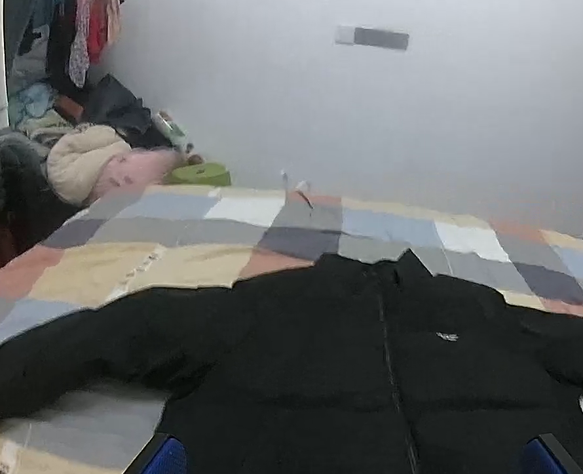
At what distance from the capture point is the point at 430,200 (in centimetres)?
206.0

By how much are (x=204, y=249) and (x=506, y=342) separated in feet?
2.107

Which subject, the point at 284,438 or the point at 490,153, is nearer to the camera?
the point at 284,438

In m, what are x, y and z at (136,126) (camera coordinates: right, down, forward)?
(-0.803, -0.594, 1.932)

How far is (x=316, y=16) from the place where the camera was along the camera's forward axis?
1.776 meters

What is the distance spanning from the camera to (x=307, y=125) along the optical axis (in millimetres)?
2017

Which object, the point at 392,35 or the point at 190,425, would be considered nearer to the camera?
the point at 190,425

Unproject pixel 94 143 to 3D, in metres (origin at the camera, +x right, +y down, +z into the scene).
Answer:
(-0.961, -0.491, 1.775)

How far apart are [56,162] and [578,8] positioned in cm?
266.1

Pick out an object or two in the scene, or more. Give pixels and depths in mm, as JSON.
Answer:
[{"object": "black puffer jacket", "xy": [363, 436], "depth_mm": 410}, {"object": "patchwork bed", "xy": [55, 455], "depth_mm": 401}]

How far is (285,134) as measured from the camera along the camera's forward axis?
80.91 inches

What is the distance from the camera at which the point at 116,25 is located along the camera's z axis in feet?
5.285

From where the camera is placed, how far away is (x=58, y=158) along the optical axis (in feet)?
5.602

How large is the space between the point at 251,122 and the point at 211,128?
0.728ft

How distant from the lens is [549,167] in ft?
6.001

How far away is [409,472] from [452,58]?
190.1 cm

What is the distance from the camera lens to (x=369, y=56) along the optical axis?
5.964 feet

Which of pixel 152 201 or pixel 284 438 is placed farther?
pixel 152 201
